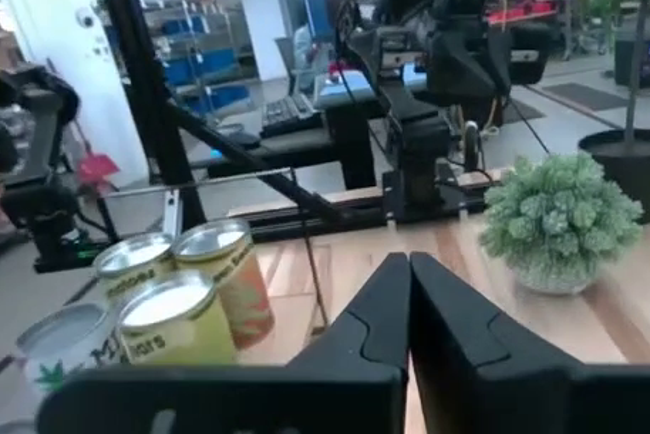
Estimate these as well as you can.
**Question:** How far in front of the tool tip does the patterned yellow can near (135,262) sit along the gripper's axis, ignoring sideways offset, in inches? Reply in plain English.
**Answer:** The axial distance from the jaws to the patterned yellow can near (135,262) is 9.4 in.

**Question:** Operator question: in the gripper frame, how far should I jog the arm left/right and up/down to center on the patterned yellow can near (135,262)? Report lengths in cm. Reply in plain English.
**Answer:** In gripper coordinates, pointing the fingers straight at the patterned yellow can near (135,262) calls for a shift of 19.7 cm to the left and 13.0 cm down.

